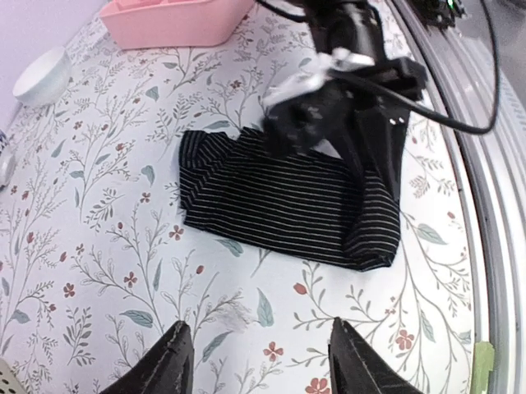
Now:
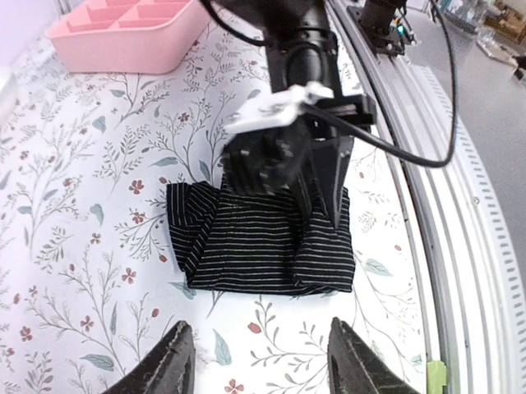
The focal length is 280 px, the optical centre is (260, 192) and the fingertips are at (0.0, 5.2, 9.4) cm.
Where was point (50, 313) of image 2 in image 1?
[95, 269]
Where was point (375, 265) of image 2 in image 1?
[427, 231]
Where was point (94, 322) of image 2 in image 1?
[137, 278]
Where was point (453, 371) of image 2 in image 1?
[501, 355]
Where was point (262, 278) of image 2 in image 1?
[311, 242]
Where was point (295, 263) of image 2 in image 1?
[344, 229]
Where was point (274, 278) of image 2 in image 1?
[323, 243]
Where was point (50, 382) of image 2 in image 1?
[87, 338]
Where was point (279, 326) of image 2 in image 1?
[325, 288]
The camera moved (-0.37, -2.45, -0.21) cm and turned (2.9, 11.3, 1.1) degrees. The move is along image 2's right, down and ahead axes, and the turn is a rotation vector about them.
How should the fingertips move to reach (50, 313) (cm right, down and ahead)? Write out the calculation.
Match in image 1: (95, 269)
Lens distortion: too large to triangulate
Depth ≈ 19.8 cm
Right of the camera ≈ -20.0 cm
Down from the camera ≈ 11.5 cm
Offset = (right, down, depth) - fingertips = (-20.0, 11.5, 19.8) - (0.0, 5.2, 9.4) = (-20.0, 6.3, 10.4) cm
Is that point where the fingertips would close? no
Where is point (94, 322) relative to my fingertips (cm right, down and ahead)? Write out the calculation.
Match in image 1: (137, 278)
Lens distortion: too large to triangulate
Depth ≈ 20.1 cm
Right of the camera ≈ -14.8 cm
Down from the camera ≈ 11.5 cm
Offset = (right, down, depth) - fingertips = (-14.8, 11.5, 20.1) - (0.0, 5.2, 9.4) = (-14.8, 6.3, 10.7) cm
Is that point where the fingertips would close? no
